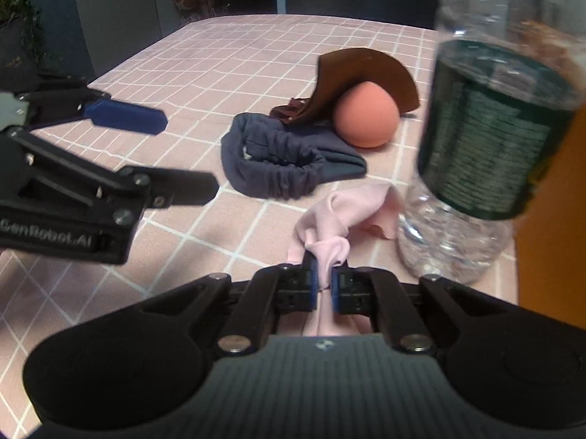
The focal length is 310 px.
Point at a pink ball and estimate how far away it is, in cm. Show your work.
Position in the image: (366, 117)
Edges: (343, 94), (389, 140)
Size in the image = √((389 − 343)² + (140 − 94)²) = 65 px
Real size ≈ 4.9 cm
Distance from the camera = focal length × real size / size in the image = 310 × 4.9 / 65 = 23.4 cm
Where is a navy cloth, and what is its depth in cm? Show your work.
Position in the image: (267, 160)
Edges: (221, 148), (361, 177)
Size in the image = √((361 − 221)² + (177 − 148)²) = 143 px
Real size ≈ 10.9 cm
Distance from the camera = focal length × real size / size in the image = 310 × 10.9 / 143 = 23.6 cm
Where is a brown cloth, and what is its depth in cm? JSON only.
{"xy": [346, 68], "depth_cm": 20.3}
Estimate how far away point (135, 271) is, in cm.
16.2
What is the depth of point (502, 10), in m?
0.069
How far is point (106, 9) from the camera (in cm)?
161.4
